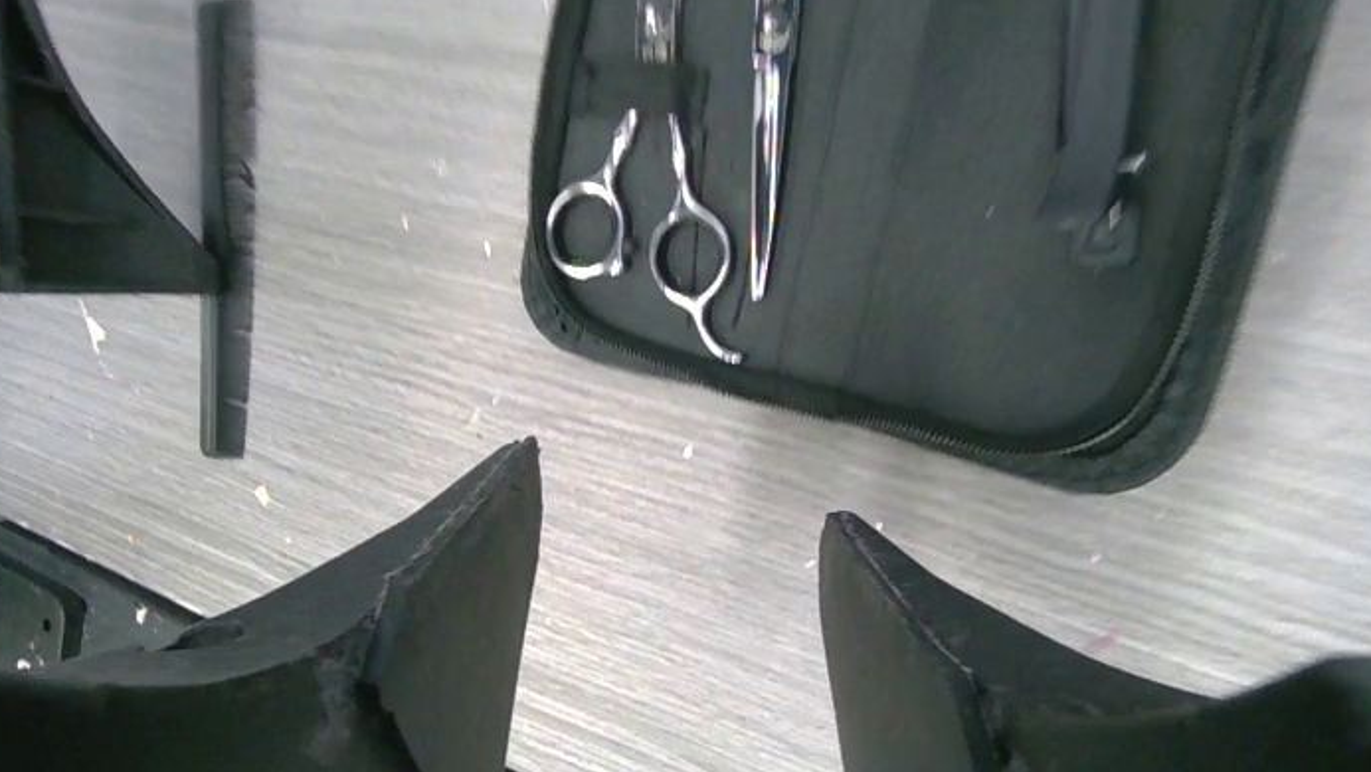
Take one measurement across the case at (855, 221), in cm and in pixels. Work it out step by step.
Real size ≈ 19.5 cm
Opposite edges: (531, 221), (1265, 221)
Size in pixels = 1265 − 531 = 734 px
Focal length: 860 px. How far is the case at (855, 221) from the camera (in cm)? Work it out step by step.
Distance from the camera = focal length × real size ÷ size in pixels = 860 × 19.5 ÷ 734 = 22.8 cm
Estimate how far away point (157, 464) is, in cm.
34.9
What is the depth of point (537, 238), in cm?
26.0
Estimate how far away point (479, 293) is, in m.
0.28
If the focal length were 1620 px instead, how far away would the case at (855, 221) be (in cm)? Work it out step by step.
Distance from the camera = focal length × real size ÷ size in pixels = 1620 × 19.5 ÷ 734 = 43.0 cm
